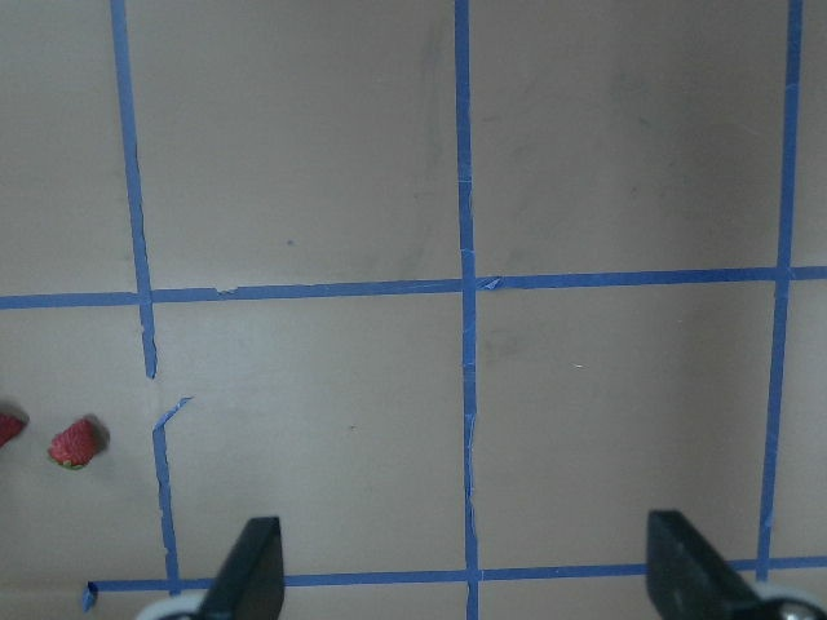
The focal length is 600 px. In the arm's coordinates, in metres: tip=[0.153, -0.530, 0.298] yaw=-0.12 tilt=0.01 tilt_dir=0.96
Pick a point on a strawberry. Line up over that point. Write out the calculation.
Strawberry: at (73, 448)
Going straight down, the gripper lands at: (433, 352)
Offset right in the image ≈ -0.269 m
Offset up in the image ≈ -0.062 m
Image right, in the arm's axes = (cos(yaw), sin(yaw)) = (cos(-0.12), sin(-0.12)) = (0.993, -0.120)
Image up, in the arm's axes = (-sin(yaw), cos(yaw)) = (0.120, 0.993)
Move = offset right * image right + offset up * image up = -0.269 * (0.993, -0.120) + (-0.062) * (0.120, 0.993) = (-0.275, -0.029) m
New position = tip + move = (0.153, -0.530) + (-0.275, -0.029) = (-0.122, -0.559) m
Distance to move = sqrt((-0.275)^2 + (-0.029)^2) = 0.277 m
Lined up before moving (within 0.02 m)? 0.277 >= 0.02, so no
